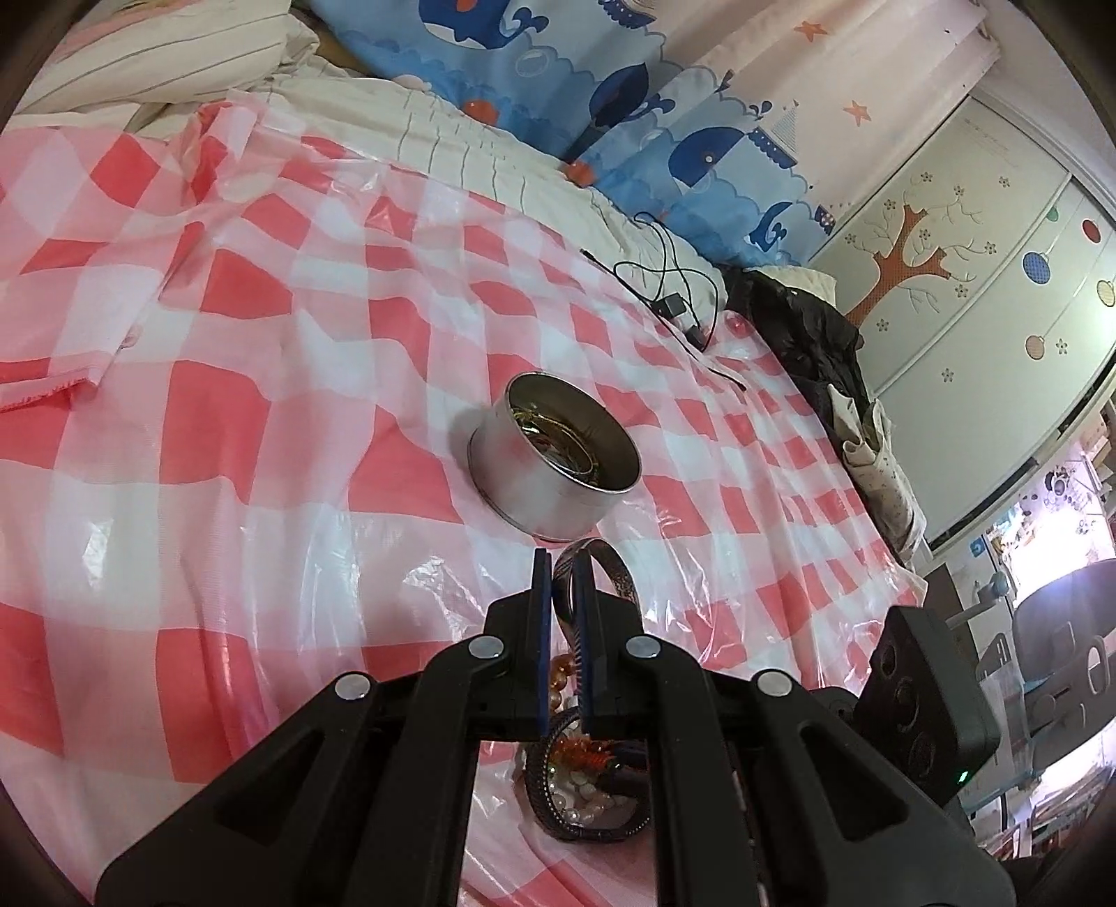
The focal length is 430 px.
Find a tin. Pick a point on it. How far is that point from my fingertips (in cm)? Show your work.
Where the fingertips would meet: at (553, 566), depth ≈ 13.1 cm
Tin: at (550, 481), depth ≈ 22.4 cm
Forward = object depth - fingertip depth = 22.4 - 13.1 = 9.3 cm
Right of the fingertips ≈ -0.2 cm
Down from the fingertips ≈ -2.1 cm
Distance = √(forward² + right² + down²) = √(9.3² + (-0.2)² + (-2.1)²) = 9.5 cm
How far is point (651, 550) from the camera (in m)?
0.29
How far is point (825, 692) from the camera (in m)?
0.17
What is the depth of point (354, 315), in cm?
23.0
